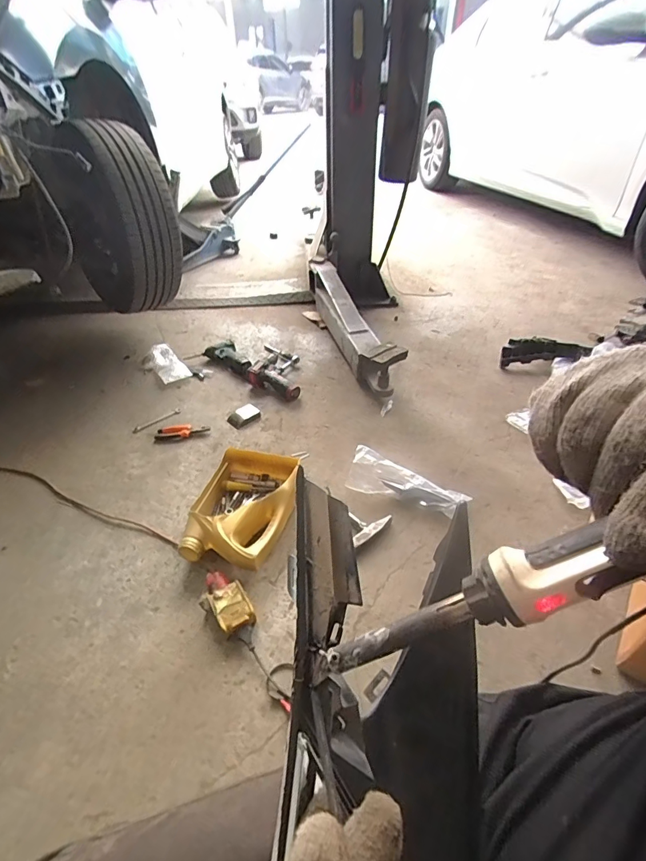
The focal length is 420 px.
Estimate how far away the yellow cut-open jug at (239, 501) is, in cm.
97.4
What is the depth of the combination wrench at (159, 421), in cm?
131.4
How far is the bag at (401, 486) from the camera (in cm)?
102.9
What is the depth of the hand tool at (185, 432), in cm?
125.2
